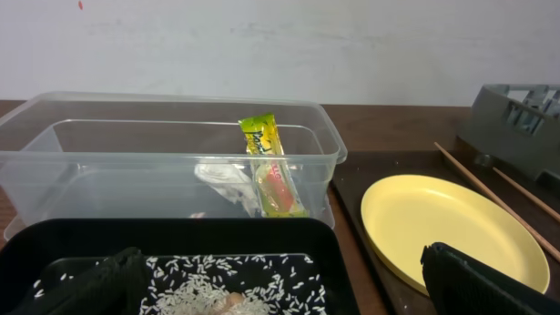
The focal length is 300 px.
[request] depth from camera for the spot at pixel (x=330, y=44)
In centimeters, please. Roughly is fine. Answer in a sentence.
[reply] Looking through the camera, the spot at pixel (x=330, y=44) is about 57 cm away.
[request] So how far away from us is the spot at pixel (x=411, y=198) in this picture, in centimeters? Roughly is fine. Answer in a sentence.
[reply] The spot at pixel (x=411, y=198) has a depth from the camera of 38 cm.
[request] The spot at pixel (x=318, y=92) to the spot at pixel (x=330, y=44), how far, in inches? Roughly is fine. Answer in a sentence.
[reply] A straight line from the spot at pixel (x=318, y=92) to the spot at pixel (x=330, y=44) would be 4 in long.
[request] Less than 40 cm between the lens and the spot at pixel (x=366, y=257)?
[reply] Yes
